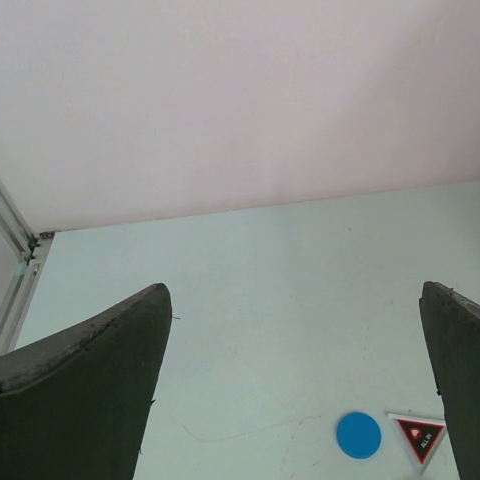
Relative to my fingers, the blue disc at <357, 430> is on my right.
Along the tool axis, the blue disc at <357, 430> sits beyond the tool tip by six centimetres.
